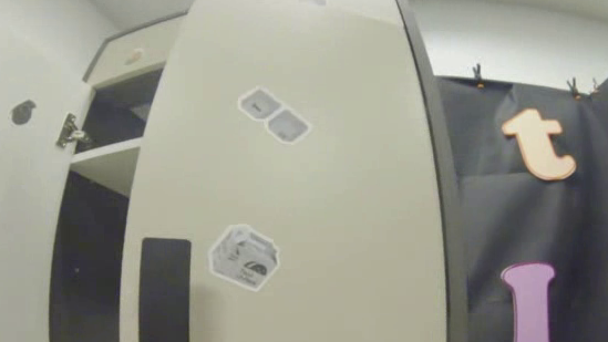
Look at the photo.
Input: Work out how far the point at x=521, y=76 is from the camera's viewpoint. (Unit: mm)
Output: Approx. 1124 millimetres
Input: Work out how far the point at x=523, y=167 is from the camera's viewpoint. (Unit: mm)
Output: Approx. 875 millimetres
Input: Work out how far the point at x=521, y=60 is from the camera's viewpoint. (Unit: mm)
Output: Approx. 1225 millimetres
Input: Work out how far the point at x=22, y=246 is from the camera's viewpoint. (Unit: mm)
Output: Approx. 349 millimetres
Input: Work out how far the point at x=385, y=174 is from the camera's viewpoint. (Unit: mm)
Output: Approx. 320 millimetres
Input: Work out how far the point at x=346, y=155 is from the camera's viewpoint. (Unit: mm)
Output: Approx. 331 millimetres
